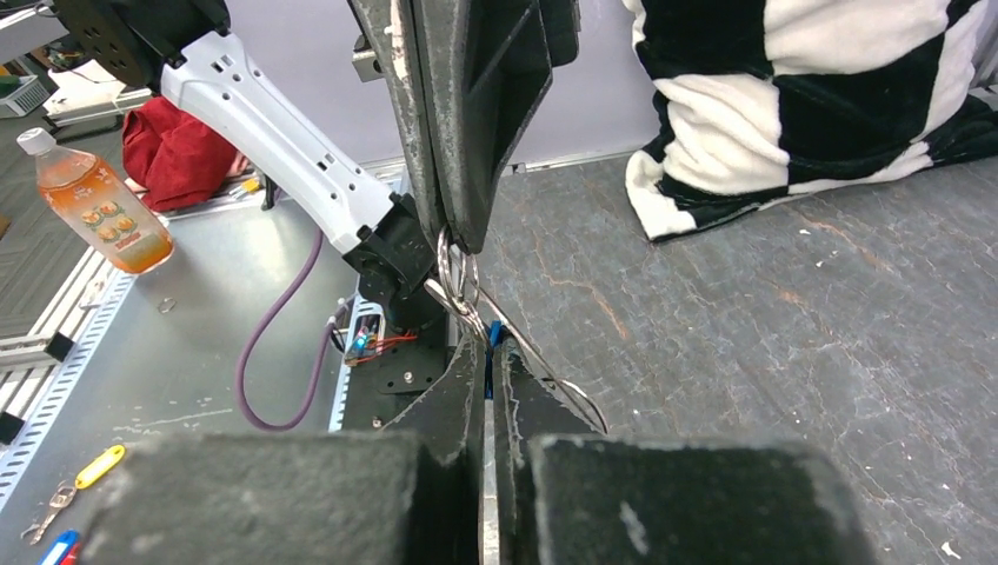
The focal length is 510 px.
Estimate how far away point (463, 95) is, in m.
0.117
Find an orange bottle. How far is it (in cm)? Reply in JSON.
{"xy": [81, 187], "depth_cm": 60.4}
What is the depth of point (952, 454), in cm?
38.7
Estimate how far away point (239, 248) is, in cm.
70.4
